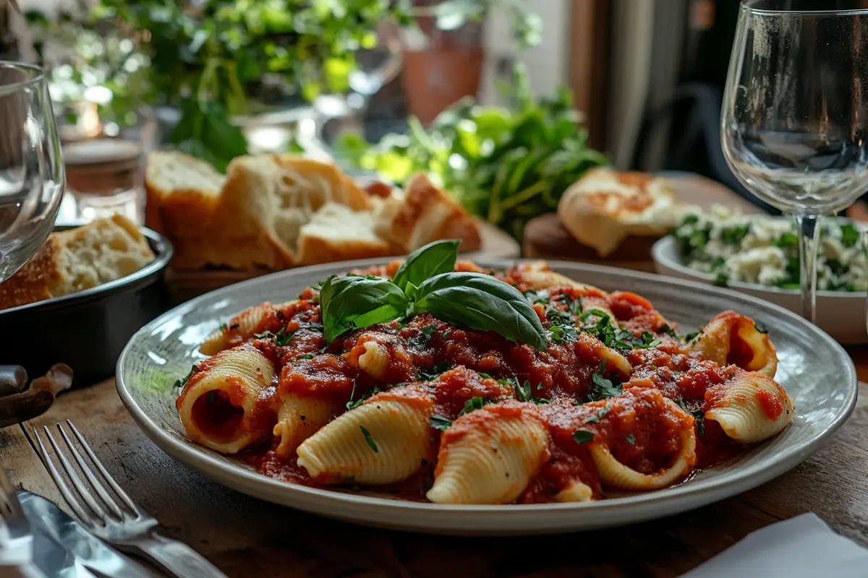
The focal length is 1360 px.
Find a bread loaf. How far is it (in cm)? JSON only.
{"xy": [291, 212], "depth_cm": 80.9}
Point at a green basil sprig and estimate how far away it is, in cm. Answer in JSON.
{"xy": [430, 297], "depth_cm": 54.2}
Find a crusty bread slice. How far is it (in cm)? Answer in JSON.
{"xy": [618, 208], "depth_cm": 83.1}
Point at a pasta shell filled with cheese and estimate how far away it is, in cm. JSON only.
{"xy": [372, 442], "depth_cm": 49.6}
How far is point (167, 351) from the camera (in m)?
0.588
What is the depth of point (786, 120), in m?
0.589
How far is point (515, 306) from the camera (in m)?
0.536
